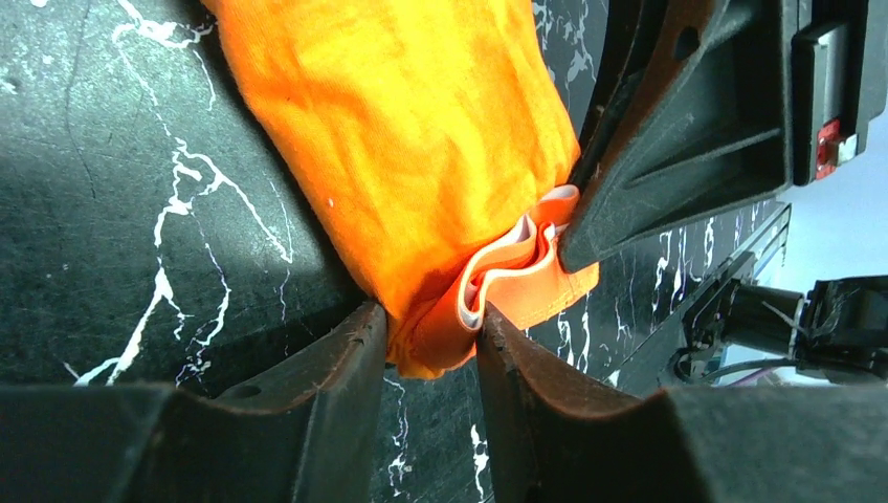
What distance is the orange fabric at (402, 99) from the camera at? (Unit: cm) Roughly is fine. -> about 12 cm
